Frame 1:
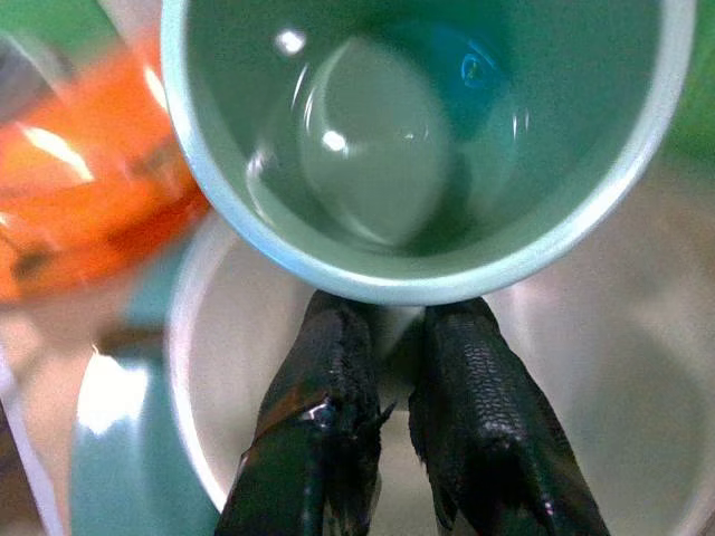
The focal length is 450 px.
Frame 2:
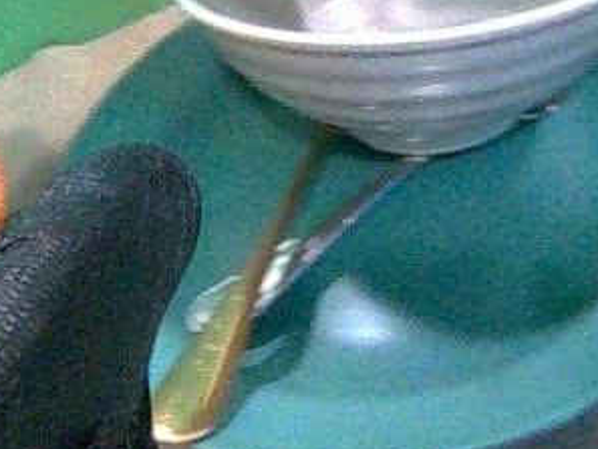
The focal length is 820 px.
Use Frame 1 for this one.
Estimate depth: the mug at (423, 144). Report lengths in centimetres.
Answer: 11.6 centimeters
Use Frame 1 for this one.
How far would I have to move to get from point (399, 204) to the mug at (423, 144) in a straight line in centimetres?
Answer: 1.7 centimeters
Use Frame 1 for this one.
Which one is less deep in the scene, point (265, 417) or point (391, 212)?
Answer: point (265, 417)
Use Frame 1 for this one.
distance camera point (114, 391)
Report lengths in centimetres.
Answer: 19.3 centimeters
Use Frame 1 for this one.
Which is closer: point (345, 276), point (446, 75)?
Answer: point (345, 276)
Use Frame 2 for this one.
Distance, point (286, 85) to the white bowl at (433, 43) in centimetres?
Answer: 4.5 centimeters
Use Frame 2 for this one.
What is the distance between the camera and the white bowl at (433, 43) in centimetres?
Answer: 18.7 centimeters
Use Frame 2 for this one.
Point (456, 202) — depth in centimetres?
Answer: 25.7 centimeters
